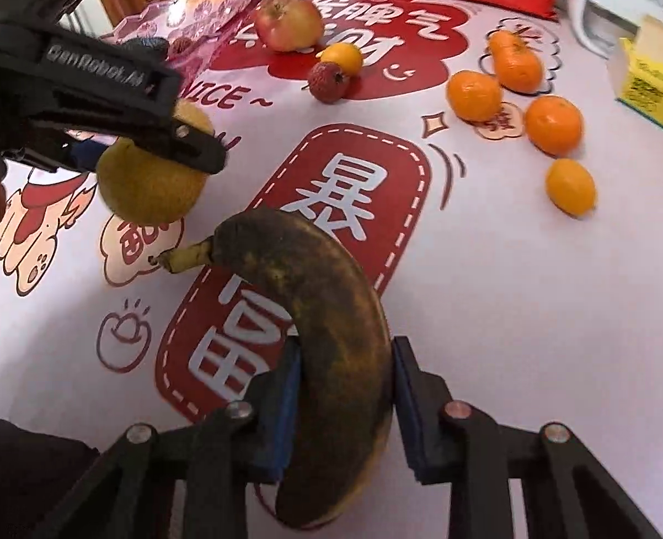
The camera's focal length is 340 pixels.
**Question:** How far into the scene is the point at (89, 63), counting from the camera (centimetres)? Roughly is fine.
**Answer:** Roughly 7 centimetres from the viewpoint.

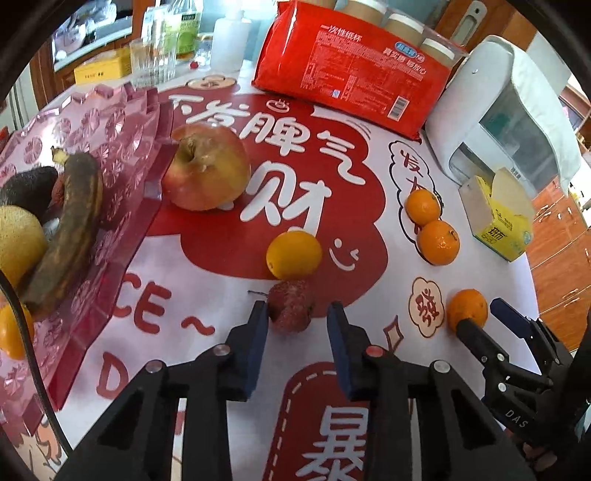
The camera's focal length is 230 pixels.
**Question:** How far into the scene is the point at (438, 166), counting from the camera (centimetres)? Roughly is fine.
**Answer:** Roughly 32 centimetres from the viewpoint.

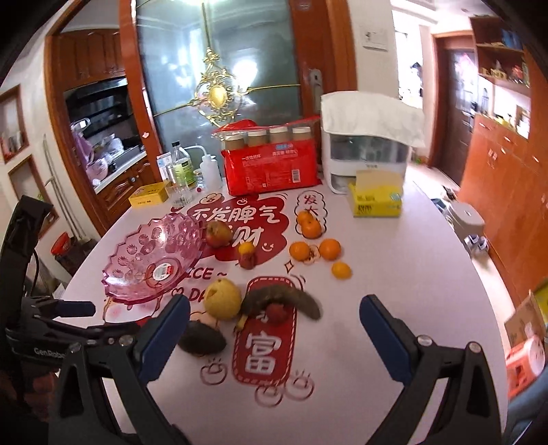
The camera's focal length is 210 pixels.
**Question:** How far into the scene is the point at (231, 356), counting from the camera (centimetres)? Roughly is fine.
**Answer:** Roughly 29 centimetres from the viewpoint.

